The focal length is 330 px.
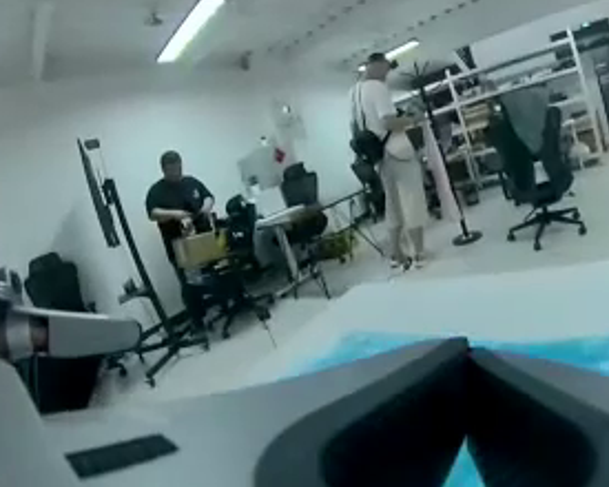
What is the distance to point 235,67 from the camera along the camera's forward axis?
431.3cm

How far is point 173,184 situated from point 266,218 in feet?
3.026

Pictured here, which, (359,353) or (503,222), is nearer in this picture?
(359,353)

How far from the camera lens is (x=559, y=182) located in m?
1.747

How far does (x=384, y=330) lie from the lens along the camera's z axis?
0.550 metres

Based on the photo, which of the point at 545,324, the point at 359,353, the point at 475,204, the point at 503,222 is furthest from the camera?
the point at 475,204

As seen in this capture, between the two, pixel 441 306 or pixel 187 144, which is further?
pixel 187 144

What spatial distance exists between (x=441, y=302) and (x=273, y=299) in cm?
307.6

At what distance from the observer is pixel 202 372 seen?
8.609 feet

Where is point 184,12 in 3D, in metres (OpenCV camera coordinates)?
(-1.347, -2.103, 2.977)

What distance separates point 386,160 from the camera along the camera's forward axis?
8.417ft

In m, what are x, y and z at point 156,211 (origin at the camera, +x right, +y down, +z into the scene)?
(-1.344, -0.249, 3.198)

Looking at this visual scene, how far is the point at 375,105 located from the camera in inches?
97.37

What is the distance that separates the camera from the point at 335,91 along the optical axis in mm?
5164

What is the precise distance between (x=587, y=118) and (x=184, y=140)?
503.8cm

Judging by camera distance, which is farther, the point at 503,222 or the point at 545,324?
the point at 503,222

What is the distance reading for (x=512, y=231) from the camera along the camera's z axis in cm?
228.4

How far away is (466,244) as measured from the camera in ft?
8.924

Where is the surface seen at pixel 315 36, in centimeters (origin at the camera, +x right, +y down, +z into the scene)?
(-4.4, -276.7, 416.4)

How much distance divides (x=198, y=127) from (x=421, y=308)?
4.083 meters

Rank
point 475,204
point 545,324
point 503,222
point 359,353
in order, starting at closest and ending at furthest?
point 545,324 → point 359,353 → point 503,222 → point 475,204

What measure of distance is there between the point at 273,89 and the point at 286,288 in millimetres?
2771

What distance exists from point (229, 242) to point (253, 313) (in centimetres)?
71.2
